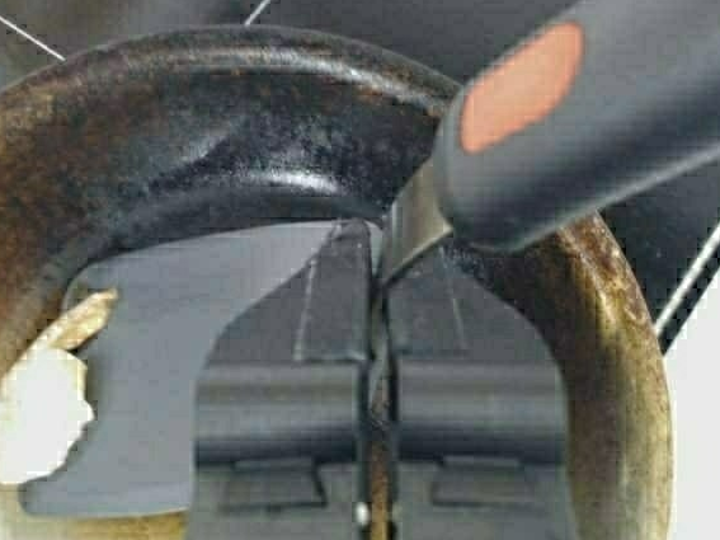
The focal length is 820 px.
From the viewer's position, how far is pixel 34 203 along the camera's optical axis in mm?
241

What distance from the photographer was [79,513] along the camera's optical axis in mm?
226

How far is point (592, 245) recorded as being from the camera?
0.192 metres

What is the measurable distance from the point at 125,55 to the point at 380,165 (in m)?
0.077

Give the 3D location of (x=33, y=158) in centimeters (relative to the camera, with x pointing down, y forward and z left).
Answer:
(-3.2, 23.3, 9.1)

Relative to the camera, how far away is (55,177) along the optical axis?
239 millimetres

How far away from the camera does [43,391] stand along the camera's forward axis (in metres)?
0.234

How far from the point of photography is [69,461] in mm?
231

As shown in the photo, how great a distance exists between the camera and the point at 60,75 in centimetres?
22.5

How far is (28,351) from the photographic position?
0.802 ft

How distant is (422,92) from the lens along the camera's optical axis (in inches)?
8.41

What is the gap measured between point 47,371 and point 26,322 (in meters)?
0.022

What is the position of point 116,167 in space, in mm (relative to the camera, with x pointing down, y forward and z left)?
(-30, 244, 72)

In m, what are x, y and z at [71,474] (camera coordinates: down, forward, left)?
(0.056, 0.230, 0.079)
